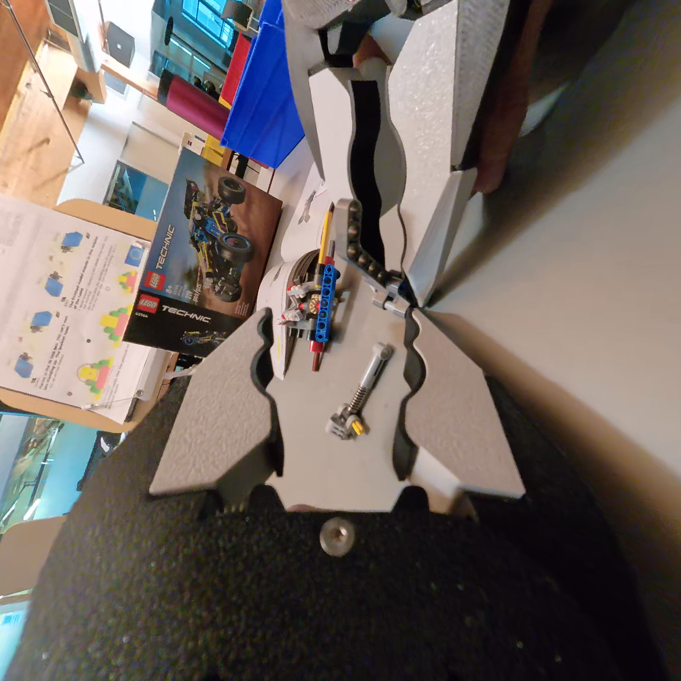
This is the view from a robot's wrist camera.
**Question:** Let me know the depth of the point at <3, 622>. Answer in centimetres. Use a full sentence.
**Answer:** The point at <3, 622> sits 372.3 centimetres from the camera.

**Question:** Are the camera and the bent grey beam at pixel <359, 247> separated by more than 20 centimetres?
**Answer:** no

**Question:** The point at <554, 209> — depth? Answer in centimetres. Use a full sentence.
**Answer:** The point at <554, 209> lies at roughly 11.0 centimetres from the camera.

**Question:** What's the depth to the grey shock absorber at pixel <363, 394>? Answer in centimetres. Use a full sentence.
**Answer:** The depth of the grey shock absorber at pixel <363, 394> is 16.7 centimetres.

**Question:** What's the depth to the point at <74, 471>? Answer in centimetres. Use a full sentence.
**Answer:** The range from the camera to the point at <74, 471> is 446.0 centimetres.

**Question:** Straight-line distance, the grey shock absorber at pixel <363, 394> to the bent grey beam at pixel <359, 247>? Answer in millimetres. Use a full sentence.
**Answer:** A string stretched from the grey shock absorber at pixel <363, 394> to the bent grey beam at pixel <359, 247> would measure 84 millimetres.

